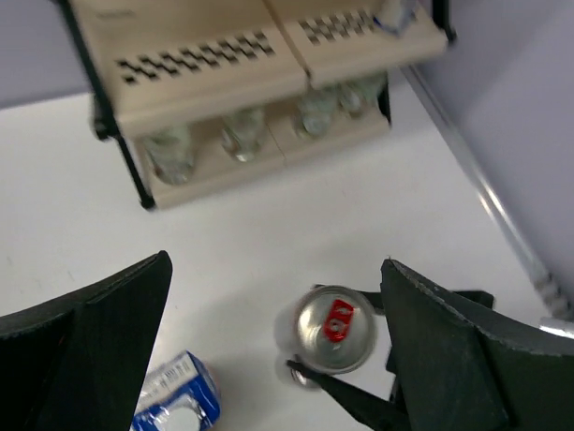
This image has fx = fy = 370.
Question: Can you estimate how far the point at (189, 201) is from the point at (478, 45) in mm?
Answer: My estimate is 629 mm.

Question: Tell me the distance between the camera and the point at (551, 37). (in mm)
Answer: Close to 593 mm.

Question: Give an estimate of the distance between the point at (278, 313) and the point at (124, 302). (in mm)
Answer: About 478 mm.

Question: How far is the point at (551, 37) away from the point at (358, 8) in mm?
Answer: 334 mm or so.

